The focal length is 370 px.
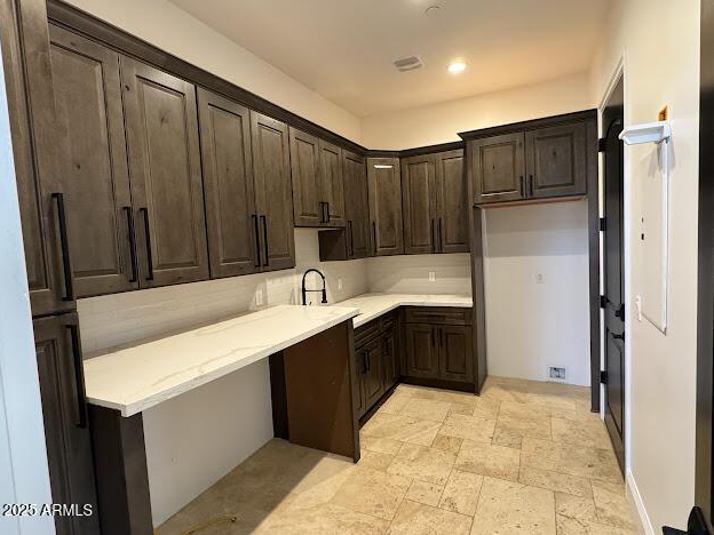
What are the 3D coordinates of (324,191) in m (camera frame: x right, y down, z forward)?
(-0.27, -0.64, 3.10)

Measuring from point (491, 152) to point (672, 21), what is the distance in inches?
80.4

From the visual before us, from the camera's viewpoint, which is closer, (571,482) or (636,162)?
(636,162)

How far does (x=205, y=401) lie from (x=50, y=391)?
1.32m

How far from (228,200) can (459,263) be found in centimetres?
261

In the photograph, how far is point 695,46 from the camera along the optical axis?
3.60ft

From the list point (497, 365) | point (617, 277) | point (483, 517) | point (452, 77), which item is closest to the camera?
point (483, 517)

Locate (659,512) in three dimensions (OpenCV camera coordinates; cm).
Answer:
(129, 105, 158)

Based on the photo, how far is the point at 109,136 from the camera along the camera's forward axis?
61.7 inches

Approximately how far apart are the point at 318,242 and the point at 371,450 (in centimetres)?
187

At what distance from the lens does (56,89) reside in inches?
54.6

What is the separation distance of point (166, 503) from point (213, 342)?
3.45ft

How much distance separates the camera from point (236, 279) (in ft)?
8.78

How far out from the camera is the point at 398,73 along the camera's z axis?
3.25m

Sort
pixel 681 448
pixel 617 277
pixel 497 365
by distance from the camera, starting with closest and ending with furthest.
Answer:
pixel 681 448 → pixel 617 277 → pixel 497 365

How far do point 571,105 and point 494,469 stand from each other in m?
3.20

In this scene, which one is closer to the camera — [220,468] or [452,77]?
[220,468]

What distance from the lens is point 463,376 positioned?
11.7 feet

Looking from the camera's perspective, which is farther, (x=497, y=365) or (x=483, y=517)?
(x=497, y=365)

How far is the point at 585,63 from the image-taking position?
10.5 feet

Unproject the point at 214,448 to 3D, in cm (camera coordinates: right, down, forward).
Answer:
(-95, 121, 246)

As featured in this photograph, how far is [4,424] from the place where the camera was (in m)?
0.60

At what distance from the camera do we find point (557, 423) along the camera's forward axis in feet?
9.77
